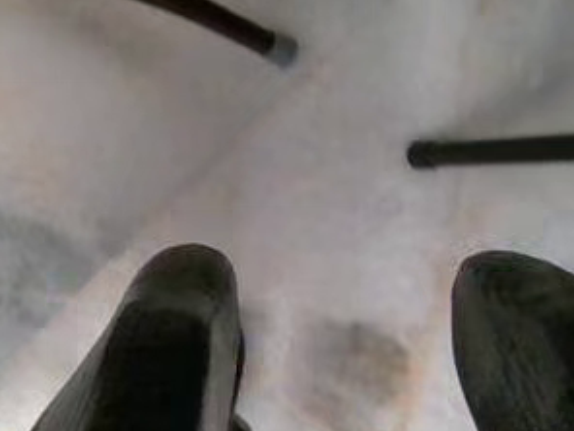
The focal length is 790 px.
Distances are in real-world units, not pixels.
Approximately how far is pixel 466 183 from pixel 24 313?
1.265ft

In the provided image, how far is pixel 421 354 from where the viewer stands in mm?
656

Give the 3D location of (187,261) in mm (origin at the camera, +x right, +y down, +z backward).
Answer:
(-11, 5, -85)

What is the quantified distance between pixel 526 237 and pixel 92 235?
36.4cm

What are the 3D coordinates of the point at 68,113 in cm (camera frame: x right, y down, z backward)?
(-18.4, -8.5, -64.7)

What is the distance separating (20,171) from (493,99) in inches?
15.87

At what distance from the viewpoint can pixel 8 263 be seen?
0.636 m

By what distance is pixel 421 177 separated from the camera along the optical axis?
2.183ft

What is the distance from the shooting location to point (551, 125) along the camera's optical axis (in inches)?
26.61

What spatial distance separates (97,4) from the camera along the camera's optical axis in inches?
25.77

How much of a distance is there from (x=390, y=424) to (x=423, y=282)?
4.75 inches

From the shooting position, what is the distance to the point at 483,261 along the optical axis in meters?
0.102

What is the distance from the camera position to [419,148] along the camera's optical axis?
2.126ft

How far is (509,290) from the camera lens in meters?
0.089

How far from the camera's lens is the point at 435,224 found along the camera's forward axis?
0.663m

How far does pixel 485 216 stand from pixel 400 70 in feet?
0.465

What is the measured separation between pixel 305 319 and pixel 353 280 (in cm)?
5.2

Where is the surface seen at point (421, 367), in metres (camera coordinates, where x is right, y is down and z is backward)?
(0.111, 0.128, -0.655)
